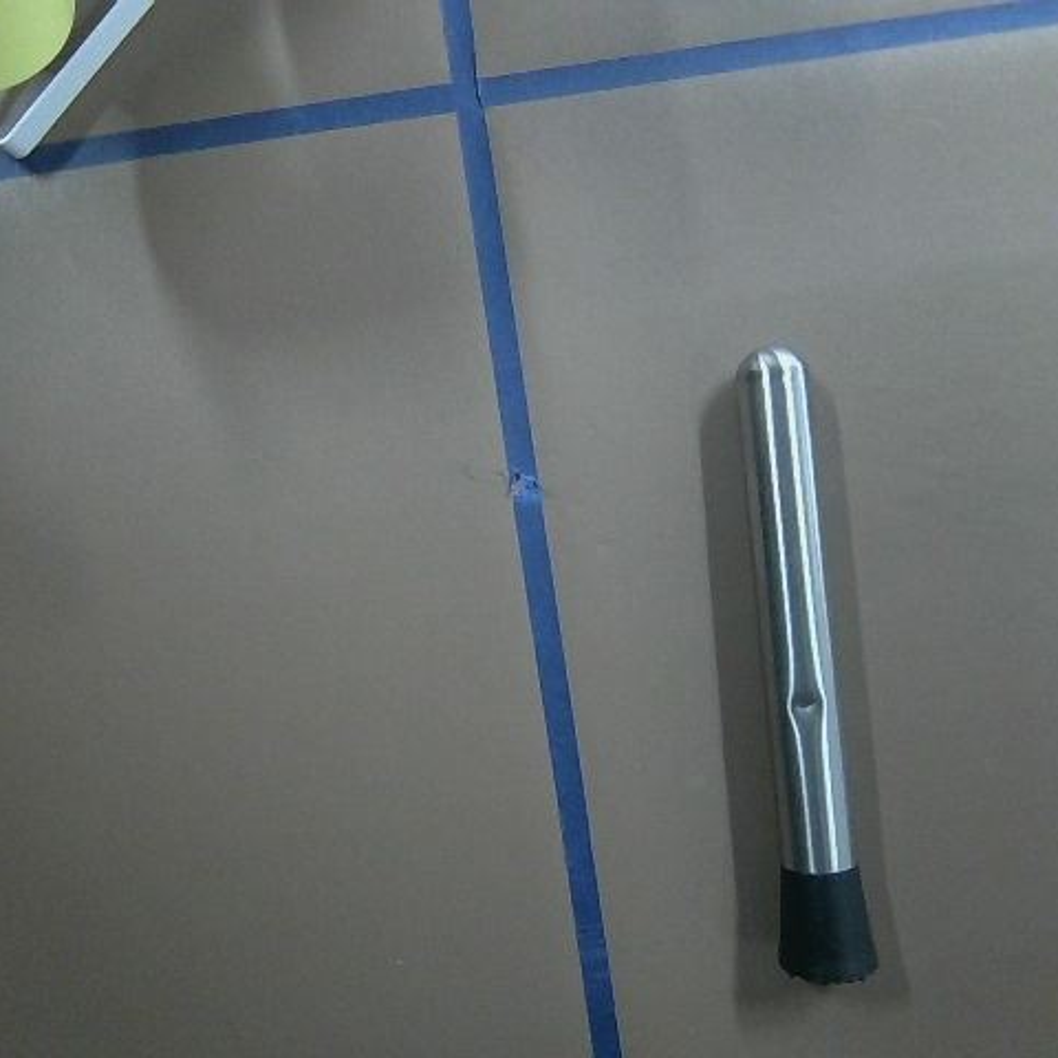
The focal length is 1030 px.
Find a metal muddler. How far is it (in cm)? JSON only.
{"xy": [825, 935], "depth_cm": 33.4}
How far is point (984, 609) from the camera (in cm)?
35.5
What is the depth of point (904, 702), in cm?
35.6
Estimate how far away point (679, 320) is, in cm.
35.2
